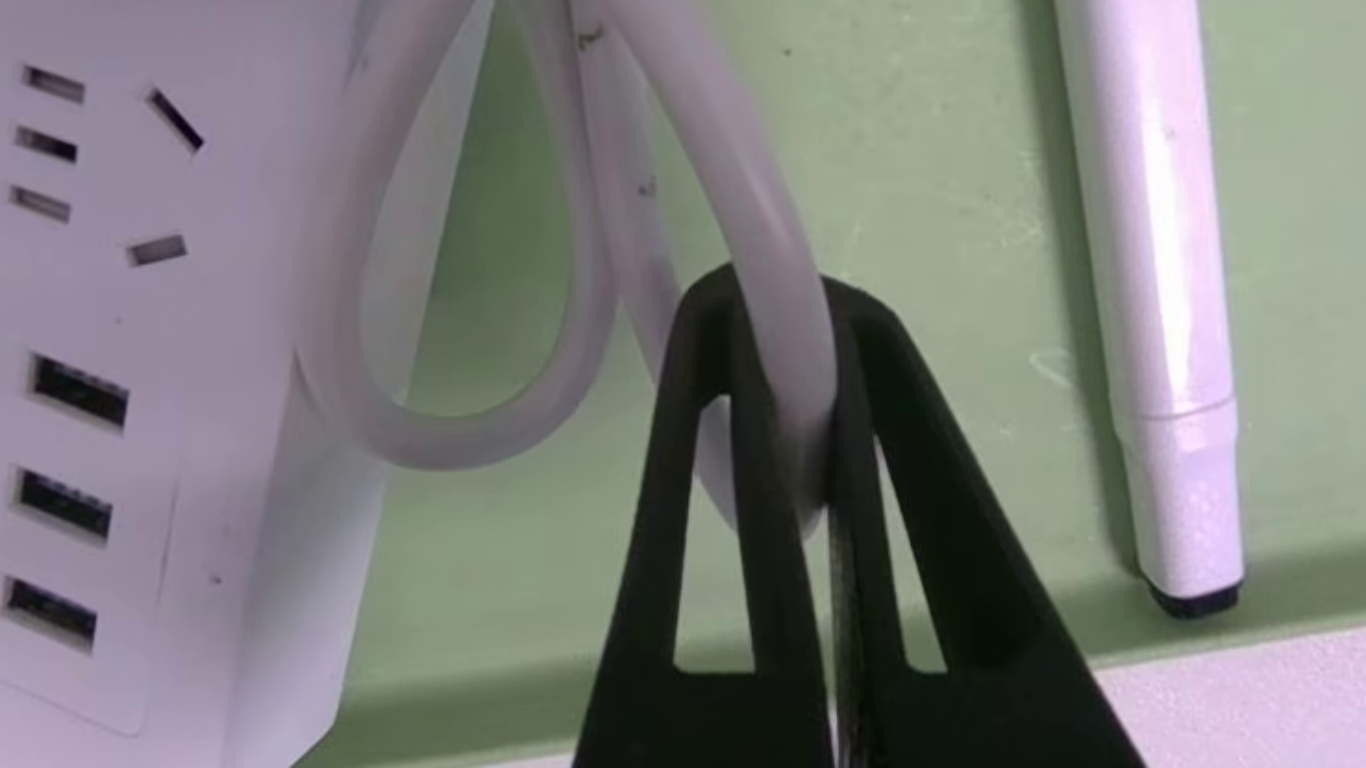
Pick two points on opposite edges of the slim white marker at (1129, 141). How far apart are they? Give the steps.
Real size ≈ 1.7 cm
Endpoints: (1075, 147), (1211, 134)
Size in the image = sqrt((1211 - 1075)^2 + (147 - 134)^2) = 137 px
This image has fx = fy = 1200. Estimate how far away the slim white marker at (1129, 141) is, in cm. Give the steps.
Distance = focal length * real size / size in the image = 1200 * 1.7 / 137 = 14.9 cm
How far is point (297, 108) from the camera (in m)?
0.150
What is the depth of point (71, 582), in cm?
17.3
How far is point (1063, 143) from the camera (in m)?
0.167
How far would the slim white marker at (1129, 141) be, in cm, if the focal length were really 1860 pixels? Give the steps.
Distance = focal length * real size / size in the image = 1860 * 1.7 / 137 = 23.1 cm
